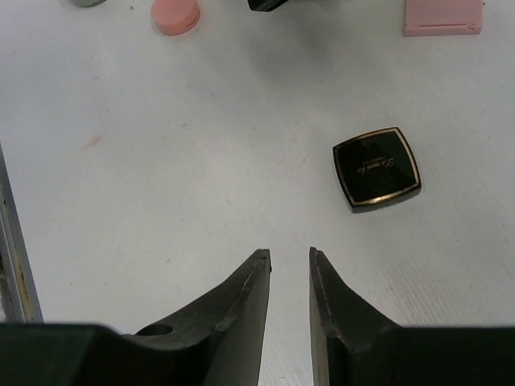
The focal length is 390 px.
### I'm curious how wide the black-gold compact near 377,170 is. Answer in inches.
2.6 inches

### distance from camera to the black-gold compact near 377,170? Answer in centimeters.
33.8 centimeters

